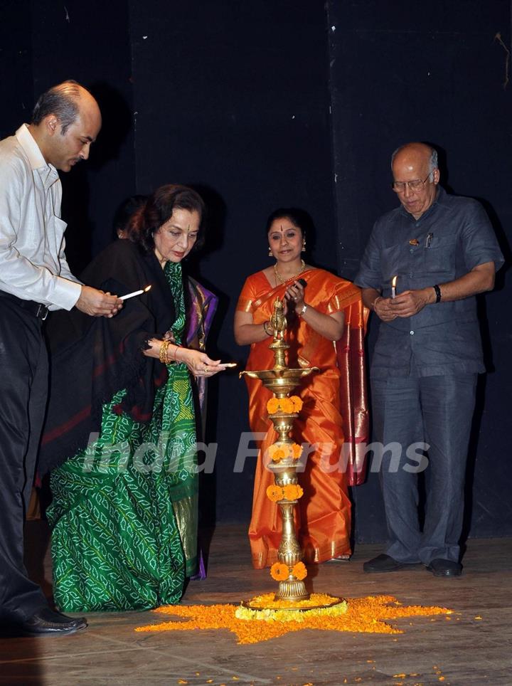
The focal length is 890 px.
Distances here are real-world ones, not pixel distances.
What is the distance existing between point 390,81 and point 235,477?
245 centimetres

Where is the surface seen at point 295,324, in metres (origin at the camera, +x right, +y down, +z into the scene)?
(0.19, -0.09, 4.21)

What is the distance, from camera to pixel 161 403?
135 inches

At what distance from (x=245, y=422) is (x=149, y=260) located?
2.23 meters

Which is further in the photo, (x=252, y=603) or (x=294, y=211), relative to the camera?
(x=294, y=211)

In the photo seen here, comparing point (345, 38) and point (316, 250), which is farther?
point (316, 250)

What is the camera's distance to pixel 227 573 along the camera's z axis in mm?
3834

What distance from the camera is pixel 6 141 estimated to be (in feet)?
9.21

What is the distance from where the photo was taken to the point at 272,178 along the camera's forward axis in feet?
17.4

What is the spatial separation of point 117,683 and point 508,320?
307cm

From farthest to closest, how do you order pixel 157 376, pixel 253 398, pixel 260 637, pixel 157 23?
pixel 157 23 > pixel 253 398 > pixel 157 376 > pixel 260 637

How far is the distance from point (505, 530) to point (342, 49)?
8.40ft

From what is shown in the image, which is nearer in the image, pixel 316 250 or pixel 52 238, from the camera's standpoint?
pixel 52 238

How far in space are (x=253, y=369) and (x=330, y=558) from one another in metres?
0.97

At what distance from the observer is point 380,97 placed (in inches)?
175

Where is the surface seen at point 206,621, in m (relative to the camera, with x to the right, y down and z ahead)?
(-0.15, 0.87, 2.77)

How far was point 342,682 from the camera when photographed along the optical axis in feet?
6.80

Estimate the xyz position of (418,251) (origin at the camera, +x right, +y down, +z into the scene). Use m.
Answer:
(0.70, -0.39, 3.80)

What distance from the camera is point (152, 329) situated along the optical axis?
3.20 metres

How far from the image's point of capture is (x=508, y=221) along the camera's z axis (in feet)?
14.8

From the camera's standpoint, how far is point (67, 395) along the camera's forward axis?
10.2 ft

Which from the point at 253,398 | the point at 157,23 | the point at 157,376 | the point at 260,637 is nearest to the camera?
the point at 260,637

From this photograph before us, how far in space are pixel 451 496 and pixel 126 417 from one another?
4.55 ft
